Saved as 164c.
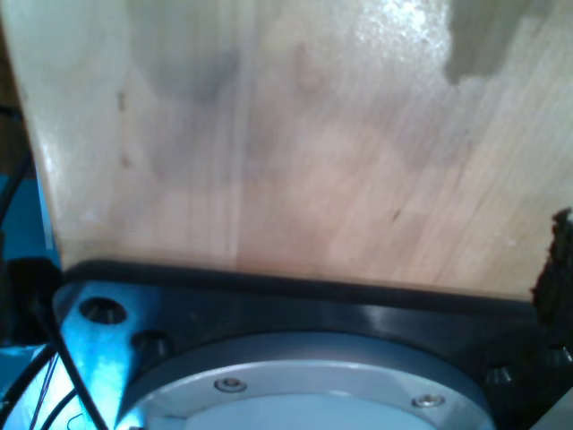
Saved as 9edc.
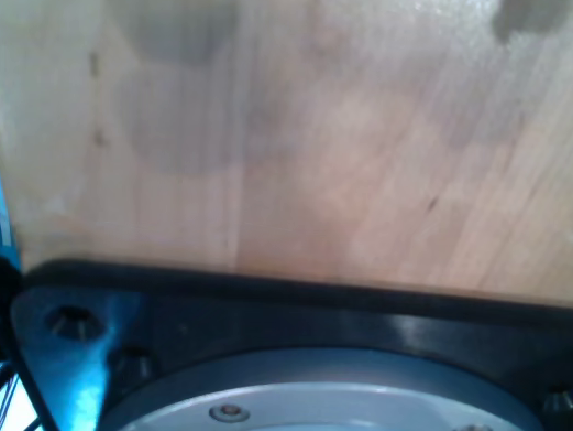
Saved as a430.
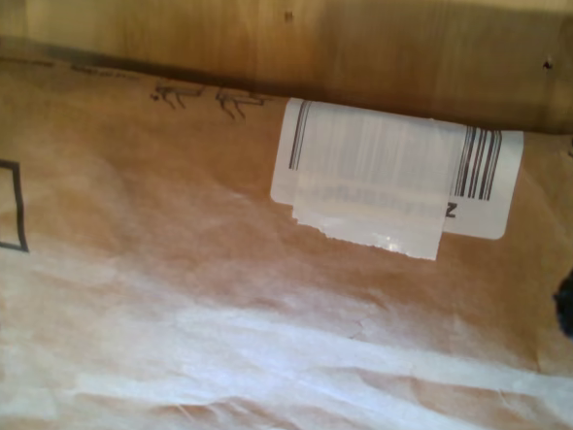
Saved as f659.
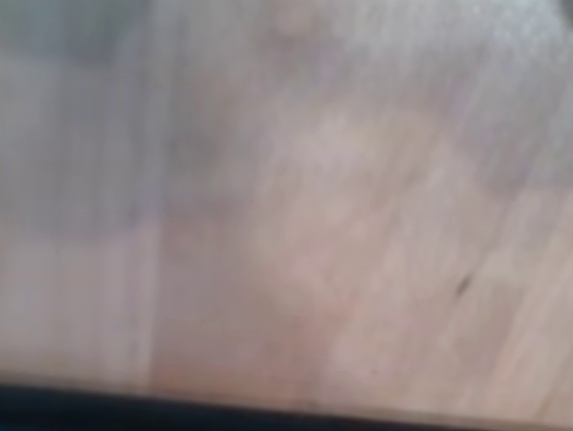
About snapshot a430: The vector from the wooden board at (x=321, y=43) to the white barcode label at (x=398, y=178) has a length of 11.0 cm.
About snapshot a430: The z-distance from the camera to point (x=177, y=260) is 20.9 cm.
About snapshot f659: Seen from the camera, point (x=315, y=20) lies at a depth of 9.9 cm.
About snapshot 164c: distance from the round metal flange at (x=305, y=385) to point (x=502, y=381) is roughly 5.9 cm
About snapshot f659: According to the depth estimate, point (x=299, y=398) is 13.3 cm from the camera.
